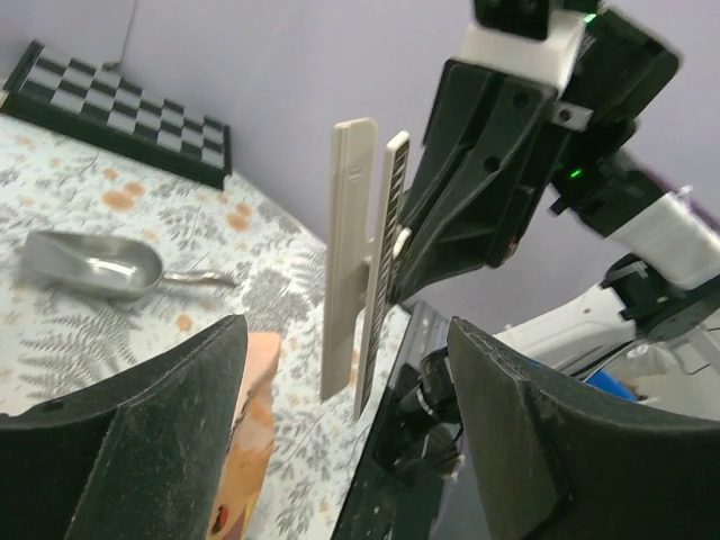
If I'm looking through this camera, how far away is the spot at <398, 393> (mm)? 676 mm
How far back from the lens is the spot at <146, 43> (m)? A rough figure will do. 0.81 m
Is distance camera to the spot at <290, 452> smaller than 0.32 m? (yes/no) no
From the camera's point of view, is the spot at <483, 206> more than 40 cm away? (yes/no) no
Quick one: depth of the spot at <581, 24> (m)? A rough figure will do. 0.21 m
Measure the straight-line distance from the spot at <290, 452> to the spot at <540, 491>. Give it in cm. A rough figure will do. 48 cm
